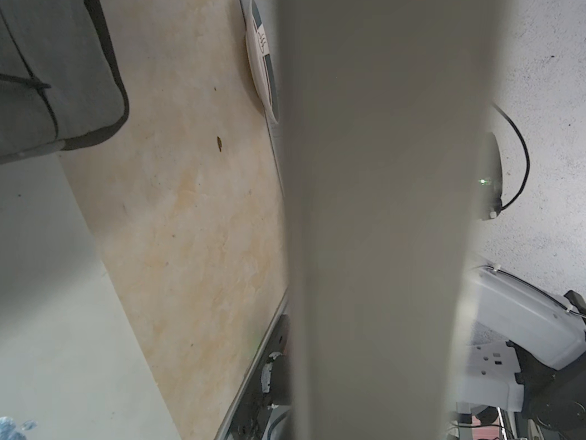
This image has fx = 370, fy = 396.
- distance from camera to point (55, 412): 26.8 cm.
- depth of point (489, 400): 43.7 cm.
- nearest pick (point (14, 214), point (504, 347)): Point (14, 214).
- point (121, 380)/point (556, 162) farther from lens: Point (556, 162).
